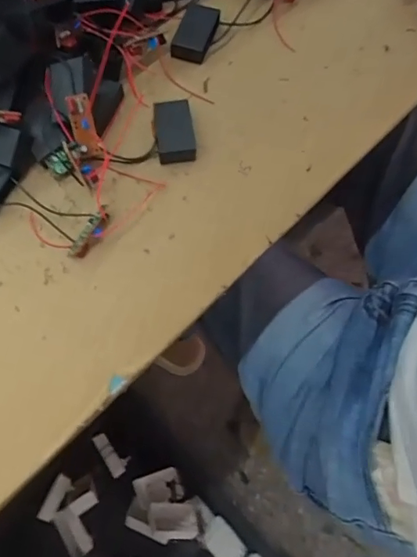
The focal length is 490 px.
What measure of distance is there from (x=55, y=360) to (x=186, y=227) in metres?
0.135

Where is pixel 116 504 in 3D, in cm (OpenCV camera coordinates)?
(-18.7, 44.3, 98.1)

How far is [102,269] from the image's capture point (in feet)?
1.148

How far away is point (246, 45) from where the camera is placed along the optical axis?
420 millimetres

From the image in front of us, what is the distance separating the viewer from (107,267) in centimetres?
35.1

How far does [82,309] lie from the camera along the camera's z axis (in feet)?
1.119

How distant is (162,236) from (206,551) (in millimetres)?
830

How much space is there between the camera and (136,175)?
1.233 feet

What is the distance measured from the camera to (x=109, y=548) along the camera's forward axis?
0.960 metres

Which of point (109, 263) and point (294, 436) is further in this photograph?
point (294, 436)

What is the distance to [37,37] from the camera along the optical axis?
33.6 cm

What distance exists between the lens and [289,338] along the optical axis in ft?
1.682

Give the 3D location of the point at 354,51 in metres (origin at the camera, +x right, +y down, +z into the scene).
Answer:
(0.120, -0.194, 0.428)

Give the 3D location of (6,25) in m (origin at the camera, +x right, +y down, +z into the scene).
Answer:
(-0.147, -0.185, 0.325)

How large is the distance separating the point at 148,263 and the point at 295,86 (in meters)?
0.196

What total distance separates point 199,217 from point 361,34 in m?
0.222

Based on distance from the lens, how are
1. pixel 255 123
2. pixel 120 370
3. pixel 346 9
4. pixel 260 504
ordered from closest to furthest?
pixel 120 370 < pixel 255 123 < pixel 346 9 < pixel 260 504

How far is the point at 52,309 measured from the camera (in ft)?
1.111

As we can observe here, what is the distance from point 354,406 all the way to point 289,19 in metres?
0.344

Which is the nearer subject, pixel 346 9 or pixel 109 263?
pixel 109 263

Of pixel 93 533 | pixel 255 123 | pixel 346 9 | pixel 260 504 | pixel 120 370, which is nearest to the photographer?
pixel 120 370

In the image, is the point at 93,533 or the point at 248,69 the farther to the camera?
the point at 93,533

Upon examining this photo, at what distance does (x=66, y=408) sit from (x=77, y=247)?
0.111 metres
